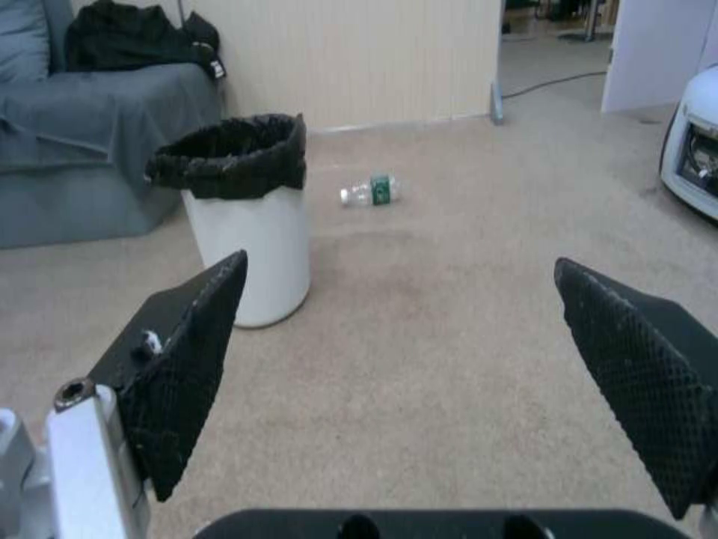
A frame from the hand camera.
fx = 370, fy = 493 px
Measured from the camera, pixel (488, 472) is 44 centimetres away.
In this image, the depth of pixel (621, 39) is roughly 143 centimetres.
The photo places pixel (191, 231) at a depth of 102 centimetres.
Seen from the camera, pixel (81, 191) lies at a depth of 98 centimetres.
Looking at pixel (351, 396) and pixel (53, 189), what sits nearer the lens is pixel (351, 396).
